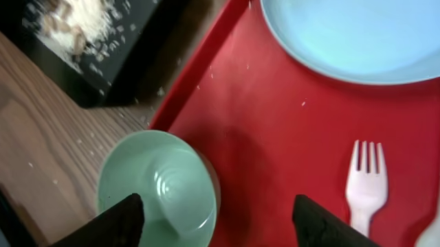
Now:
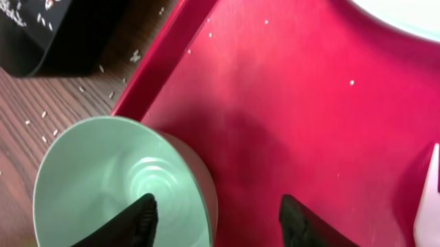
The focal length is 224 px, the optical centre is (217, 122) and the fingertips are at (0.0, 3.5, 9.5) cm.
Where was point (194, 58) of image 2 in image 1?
[202, 92]
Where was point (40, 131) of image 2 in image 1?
[89, 147]
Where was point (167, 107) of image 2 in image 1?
[183, 125]
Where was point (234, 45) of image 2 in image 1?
[228, 82]
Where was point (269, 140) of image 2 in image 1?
[253, 147]
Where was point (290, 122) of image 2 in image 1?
[267, 133]
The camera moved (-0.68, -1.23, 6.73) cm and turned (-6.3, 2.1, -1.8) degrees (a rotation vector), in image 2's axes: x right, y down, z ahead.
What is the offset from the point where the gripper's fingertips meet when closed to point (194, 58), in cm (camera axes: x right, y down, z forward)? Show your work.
Match in image 1: (202, 92)
Lens distortion: small
Without the rotation = (202, 92) rotated by (6.3, -2.1, 1.8) degrees = (195, 66)
Shift in y = 66 - 58 = 8 px, too small to triangulate
Depth ~ 15.2 cm
Right of the camera = (x - centre x) * depth / focal length = (194 - 217) * 15.2 / 224 = -1.6 cm
Down from the camera = (y - centre y) * depth / focal length = (58 - 122) * 15.2 / 224 = -4.3 cm
From the fingertips = (right, down, depth) - fingertips = (-1.6, -4.3, 15.2) - (0.0, 3.5, 9.5) = (-1.6, -7.8, 5.7) cm
Between the fingers? no
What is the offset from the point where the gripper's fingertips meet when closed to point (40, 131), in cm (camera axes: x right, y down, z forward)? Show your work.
Match in image 1: (89, 147)
Lens distortion: small
Without the rotation = (89, 147) rotated by (6.3, -2.1, 1.8) degrees = (78, 118)
Shift in x = 78 - 40 = 38 px
Pixels from centre = 78 - 217 = -139 px
Depth = (focal length * move right - pixels from centre * move ahead) / shift = (224 * (-0.68) - (-139) * 6.73) / 38 = (-152.32 - (-935.47)) / 38 = 783.15 / 38 = 20.6 cm
Right of the camera ~ -16.6 cm
Down from the camera ~ 0.8 cm
From the fingertips = (right, down, depth) - fingertips = (-16.6, 0.8, 20.6) - (0.0, 3.5, 9.5) = (-16.6, -2.7, 11.1) cm
Between the fingers? no
